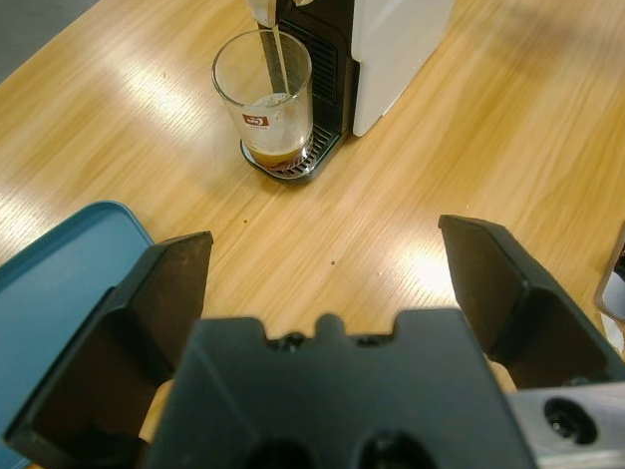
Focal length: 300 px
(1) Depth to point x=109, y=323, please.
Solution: It's about 7 centimetres away.
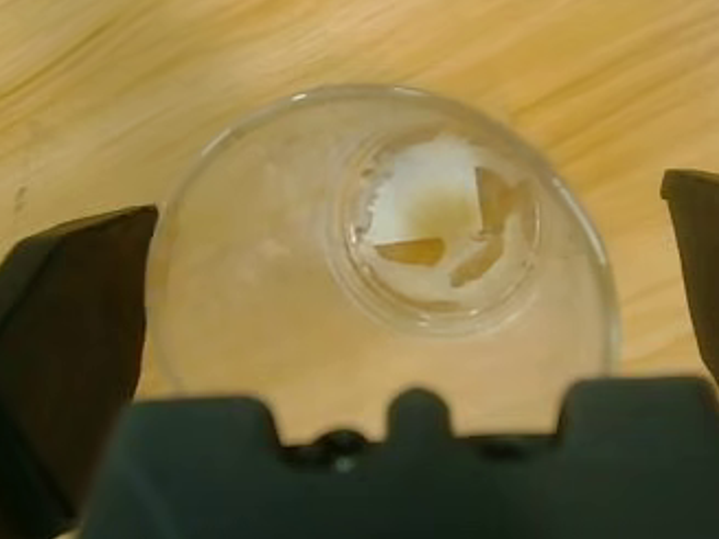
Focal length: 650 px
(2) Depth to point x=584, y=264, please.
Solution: It's about 17 centimetres away.
